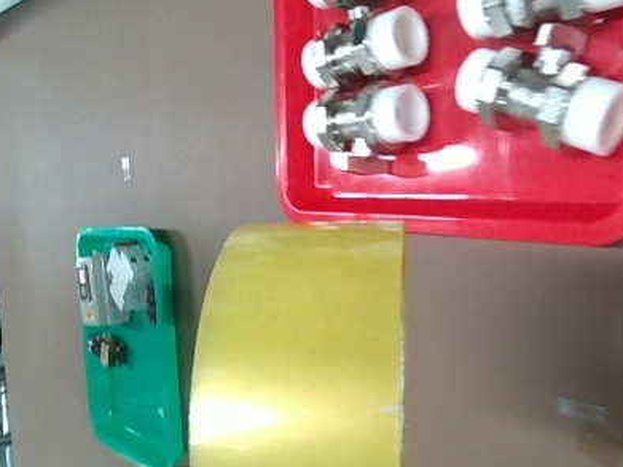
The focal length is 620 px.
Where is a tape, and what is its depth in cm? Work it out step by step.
Position in the image: (301, 391)
Edge pixels: (190, 411), (402, 411)
Span in pixels = 402 - 190 = 212 px
Actual span ≈ 4.9 cm
Depth = focal length · actual span / span in pixels = 620 · 4.9 / 212 = 14.3 cm
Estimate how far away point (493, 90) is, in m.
0.374
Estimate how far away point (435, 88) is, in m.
0.459
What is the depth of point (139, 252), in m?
0.798
